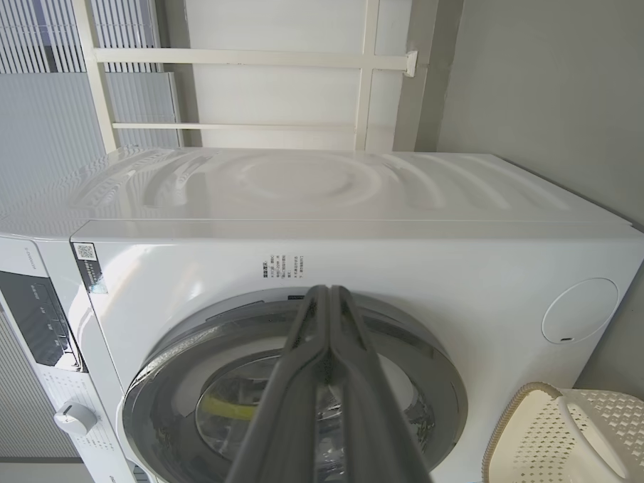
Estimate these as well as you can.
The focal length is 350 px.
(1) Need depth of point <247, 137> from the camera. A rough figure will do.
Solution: 113 centimetres
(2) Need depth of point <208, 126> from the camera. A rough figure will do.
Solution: 109 centimetres
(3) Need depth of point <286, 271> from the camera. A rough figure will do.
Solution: 39 centimetres
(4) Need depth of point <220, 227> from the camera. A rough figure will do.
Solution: 39 centimetres
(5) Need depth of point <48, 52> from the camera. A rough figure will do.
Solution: 97 centimetres
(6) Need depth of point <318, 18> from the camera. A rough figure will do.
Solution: 101 centimetres
